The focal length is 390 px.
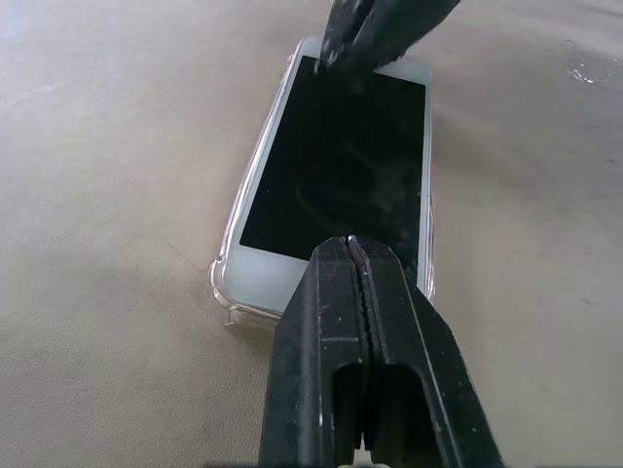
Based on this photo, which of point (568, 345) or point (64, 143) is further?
point (64, 143)

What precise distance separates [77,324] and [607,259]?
0.521 ft

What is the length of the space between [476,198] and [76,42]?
0.552 ft

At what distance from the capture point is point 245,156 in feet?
0.430

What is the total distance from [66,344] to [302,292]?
0.061 meters

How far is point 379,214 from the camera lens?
0.389 ft

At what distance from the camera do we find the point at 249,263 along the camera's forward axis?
0.103 m

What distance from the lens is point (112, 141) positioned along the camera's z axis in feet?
0.419

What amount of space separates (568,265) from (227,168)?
11.5 centimetres

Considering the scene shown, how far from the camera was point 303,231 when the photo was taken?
110 mm

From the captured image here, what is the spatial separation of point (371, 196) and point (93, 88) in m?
0.110

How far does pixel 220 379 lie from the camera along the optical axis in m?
0.090

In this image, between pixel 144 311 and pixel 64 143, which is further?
pixel 64 143

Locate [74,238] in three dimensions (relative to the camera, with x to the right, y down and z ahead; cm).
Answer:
(-6.7, 0.1, 10.7)

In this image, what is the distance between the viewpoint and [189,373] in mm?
90

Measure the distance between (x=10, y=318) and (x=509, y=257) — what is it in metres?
0.139

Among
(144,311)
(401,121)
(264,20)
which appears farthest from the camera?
(264,20)

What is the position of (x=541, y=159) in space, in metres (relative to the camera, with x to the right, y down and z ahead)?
(0.092, -0.030, 0.152)

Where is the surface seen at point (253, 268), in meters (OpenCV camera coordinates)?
(-0.015, 0.009, 0.102)

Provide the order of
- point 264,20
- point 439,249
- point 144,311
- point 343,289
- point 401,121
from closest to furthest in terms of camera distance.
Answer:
1. point 343,289
2. point 144,311
3. point 439,249
4. point 401,121
5. point 264,20

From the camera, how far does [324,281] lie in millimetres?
72

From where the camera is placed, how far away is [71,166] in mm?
120

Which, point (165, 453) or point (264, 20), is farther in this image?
point (264, 20)
